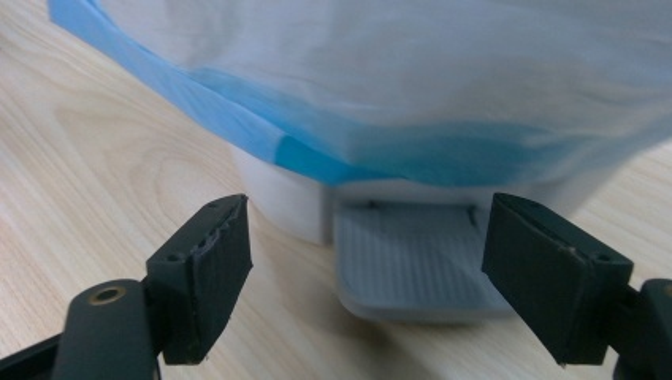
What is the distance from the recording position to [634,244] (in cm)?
15.7

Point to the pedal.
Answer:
(412, 262)

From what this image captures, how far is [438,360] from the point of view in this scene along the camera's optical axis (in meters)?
0.125

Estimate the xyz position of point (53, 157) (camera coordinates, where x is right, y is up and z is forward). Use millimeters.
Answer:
(-151, 17, 183)

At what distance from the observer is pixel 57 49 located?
251 millimetres

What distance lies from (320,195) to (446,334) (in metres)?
0.071

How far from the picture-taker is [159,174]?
17.7 cm

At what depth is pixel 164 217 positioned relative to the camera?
0.161 metres

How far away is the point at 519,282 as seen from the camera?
81 mm

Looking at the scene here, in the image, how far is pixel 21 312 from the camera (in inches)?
5.20

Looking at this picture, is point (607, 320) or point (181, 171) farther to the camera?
point (181, 171)

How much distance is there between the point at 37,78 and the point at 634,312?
318 millimetres

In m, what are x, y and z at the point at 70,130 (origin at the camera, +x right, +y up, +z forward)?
(-0.152, 0.034, 0.196)

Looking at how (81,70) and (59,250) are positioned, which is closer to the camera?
(59,250)

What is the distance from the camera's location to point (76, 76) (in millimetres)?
230

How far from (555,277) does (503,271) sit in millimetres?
18

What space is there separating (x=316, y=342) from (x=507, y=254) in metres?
0.077

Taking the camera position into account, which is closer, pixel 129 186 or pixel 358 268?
pixel 358 268
